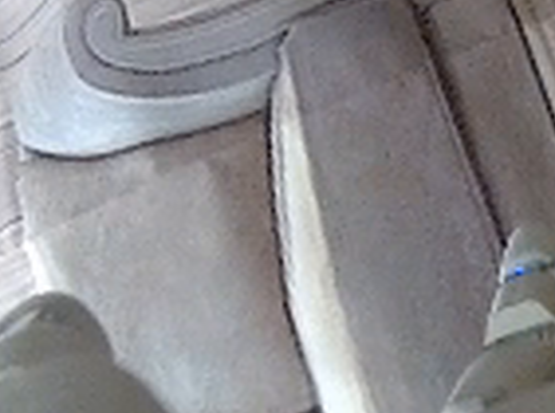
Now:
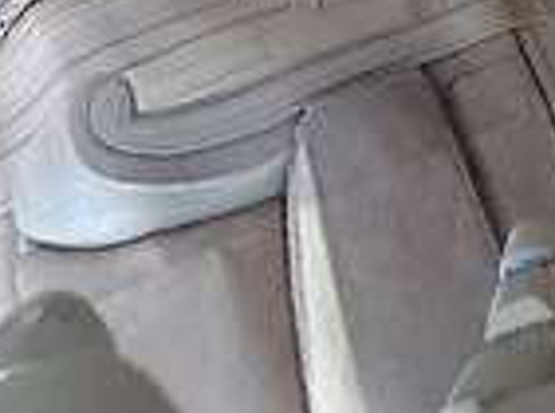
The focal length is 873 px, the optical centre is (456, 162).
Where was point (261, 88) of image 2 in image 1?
[246, 8]
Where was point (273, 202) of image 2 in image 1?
[258, 116]
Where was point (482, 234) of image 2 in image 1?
[453, 148]
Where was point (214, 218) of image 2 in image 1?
[202, 130]
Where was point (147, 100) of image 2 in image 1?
[139, 17]
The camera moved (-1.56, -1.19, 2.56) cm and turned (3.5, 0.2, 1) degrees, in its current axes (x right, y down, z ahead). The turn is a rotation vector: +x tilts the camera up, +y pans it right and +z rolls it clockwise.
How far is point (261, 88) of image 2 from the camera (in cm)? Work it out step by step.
Same point in image 1: (246, 8)
Lens distortion: small, but non-square pixels can throw off triangulation
Estimated depth: about 47.5 cm
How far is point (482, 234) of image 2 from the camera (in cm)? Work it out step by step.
Same point in image 1: (453, 148)
Lens distortion: small, but non-square pixels can throw off triangulation
Estimated depth: about 44.6 cm
